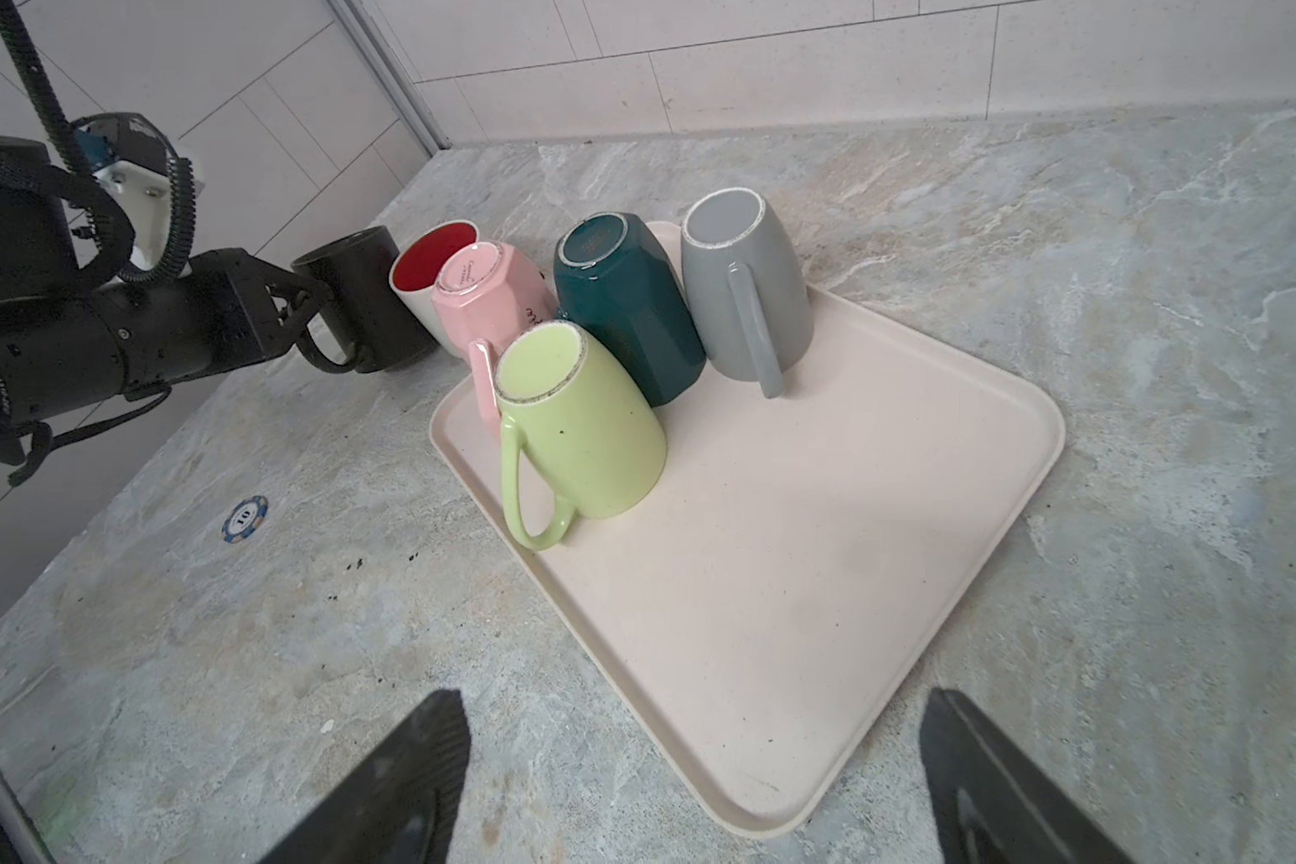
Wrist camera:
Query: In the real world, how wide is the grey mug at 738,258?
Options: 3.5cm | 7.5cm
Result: 7.5cm
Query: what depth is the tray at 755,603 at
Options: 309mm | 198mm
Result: 309mm
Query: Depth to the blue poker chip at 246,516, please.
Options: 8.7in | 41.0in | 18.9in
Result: 18.9in
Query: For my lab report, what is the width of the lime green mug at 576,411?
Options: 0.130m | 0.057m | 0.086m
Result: 0.086m
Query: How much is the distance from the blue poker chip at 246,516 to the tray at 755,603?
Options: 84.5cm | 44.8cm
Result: 44.8cm
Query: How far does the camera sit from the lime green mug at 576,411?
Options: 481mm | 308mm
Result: 308mm
